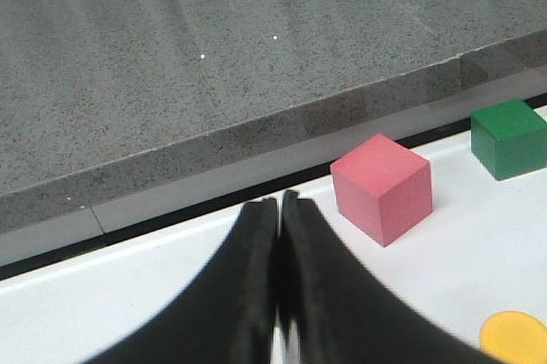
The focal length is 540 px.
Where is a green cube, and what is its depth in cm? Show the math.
Position in the image: (508, 134)
Opposite edges: (501, 104), (520, 173)
Apparent span = sqrt((520 - 501)**2 + (173 - 104)**2) = 72 px
Actual span ~ 6.3 cm
Distance = focal length * actual span / apparent span = 540 * 6.3 / 72 = 47.2 cm
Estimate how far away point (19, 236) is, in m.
0.494
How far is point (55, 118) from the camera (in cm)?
55.4
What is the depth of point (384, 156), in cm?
46.1
